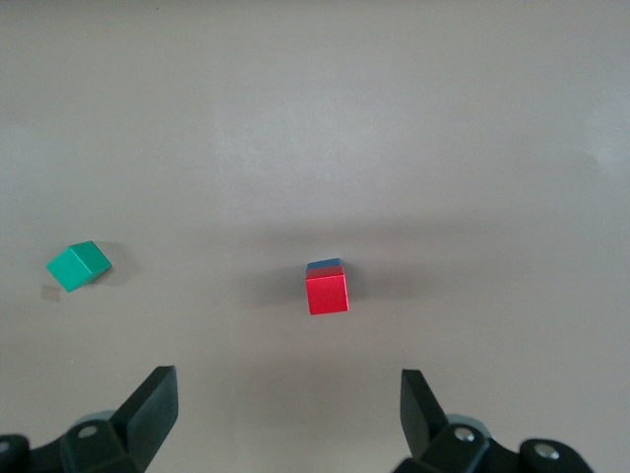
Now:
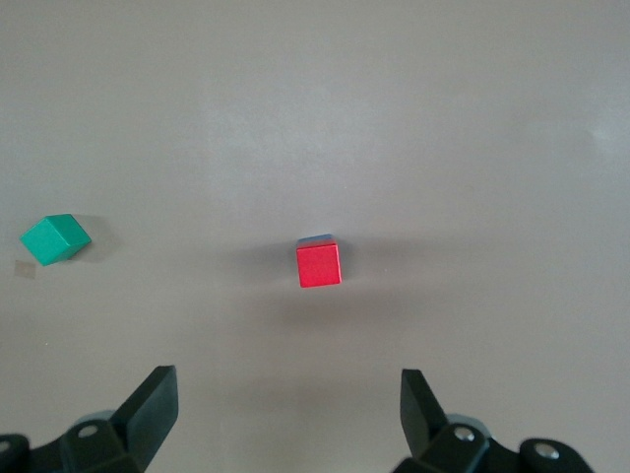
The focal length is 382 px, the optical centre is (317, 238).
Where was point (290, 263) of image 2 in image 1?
[300, 286]
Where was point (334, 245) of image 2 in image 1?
[341, 275]
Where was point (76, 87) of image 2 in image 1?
[95, 121]
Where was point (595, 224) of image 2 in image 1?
[598, 245]
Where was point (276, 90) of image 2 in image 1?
[284, 121]
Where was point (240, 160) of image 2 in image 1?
[251, 188]
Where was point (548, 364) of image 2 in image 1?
[552, 380]
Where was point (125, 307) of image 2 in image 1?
[144, 328]
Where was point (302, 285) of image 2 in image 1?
[312, 312]
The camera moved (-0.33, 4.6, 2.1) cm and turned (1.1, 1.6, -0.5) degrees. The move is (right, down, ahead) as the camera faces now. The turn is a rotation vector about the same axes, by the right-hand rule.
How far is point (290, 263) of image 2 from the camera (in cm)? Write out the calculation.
In image 1: (300, 286)
Lens distortion: small
Without the rotation = (300, 286) rotated by (-1.1, -1.6, 0.5) degrees = (289, 293)
Disparity in y = 293 - 263 = 30 px
Pixels from centre = 293 - 238 = 55 px
Depth = (focal length × move down - pixels from centre × move ahead) / disparity = (382 × 4.6 - 55 × 2.1) / 30 = (1757.2 - 115.5) / 30 = 1641.7 / 30 = 54.7 cm
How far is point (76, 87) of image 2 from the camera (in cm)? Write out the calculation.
In image 1: (95, 121)
Lens distortion: small
Without the rotation = (95, 121) rotated by (-1.1, -1.6, 0.5) degrees = (83, 125)
Disparity in y = 125 - 87 = 38 px
Pixels from centre = 125 - 238 = -113 px
Depth = (focal length × move down - pixels from centre × move ahead) / disparity = (382 × 4.6 - (-113) × 2.1) / 38 = (1757.2 - (-237.3)) / 38 = 1994.5 / 38 = 52.5 cm
